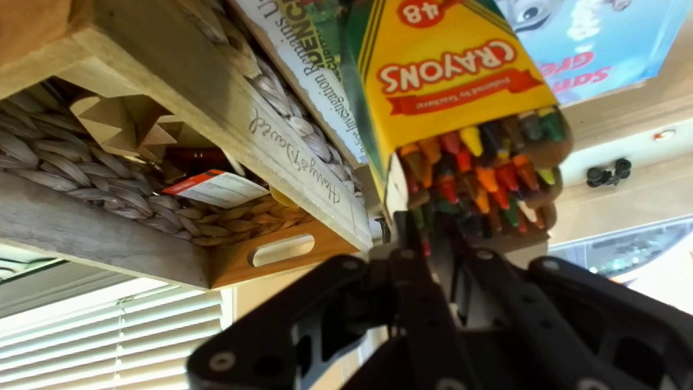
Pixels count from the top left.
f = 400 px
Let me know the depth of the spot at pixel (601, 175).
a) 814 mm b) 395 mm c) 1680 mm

b

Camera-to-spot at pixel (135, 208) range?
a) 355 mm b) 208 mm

a

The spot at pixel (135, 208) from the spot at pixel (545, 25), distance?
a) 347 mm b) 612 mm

a

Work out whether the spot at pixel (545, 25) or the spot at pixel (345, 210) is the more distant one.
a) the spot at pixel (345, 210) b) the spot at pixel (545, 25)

a

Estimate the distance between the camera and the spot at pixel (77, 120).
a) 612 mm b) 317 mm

b

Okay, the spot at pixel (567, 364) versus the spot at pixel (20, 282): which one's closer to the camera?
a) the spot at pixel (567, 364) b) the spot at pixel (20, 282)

a

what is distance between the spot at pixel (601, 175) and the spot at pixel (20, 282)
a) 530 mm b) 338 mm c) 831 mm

c

